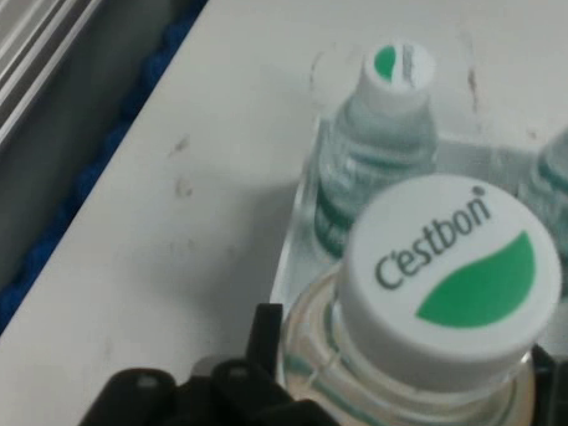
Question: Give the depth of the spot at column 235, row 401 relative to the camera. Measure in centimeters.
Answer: Approximately 12.4 centimeters

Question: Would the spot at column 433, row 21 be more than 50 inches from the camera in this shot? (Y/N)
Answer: N

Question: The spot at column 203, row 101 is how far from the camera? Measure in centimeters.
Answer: Approximately 54.5 centimeters

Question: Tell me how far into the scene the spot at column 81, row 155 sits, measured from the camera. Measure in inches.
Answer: Approximately 34.1 inches

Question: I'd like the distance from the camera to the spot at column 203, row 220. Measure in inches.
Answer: Approximately 19.6 inches

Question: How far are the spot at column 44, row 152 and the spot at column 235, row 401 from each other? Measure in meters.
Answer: Approximately 0.695 meters

